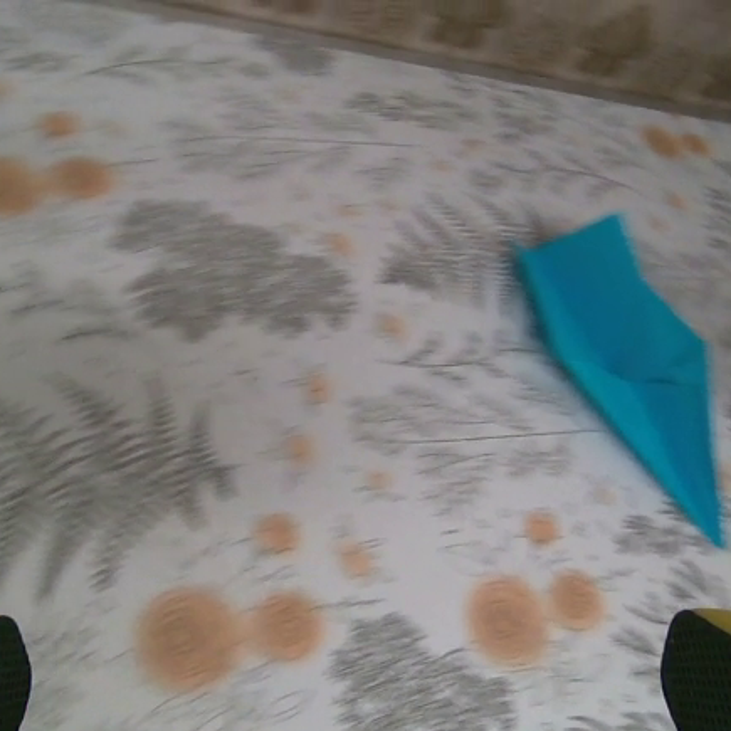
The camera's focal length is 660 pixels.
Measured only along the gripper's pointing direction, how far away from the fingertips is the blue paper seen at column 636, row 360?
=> Roughly 29.1 cm
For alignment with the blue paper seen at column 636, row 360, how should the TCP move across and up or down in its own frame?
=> 17.9 cm to the right, 7.4 cm down
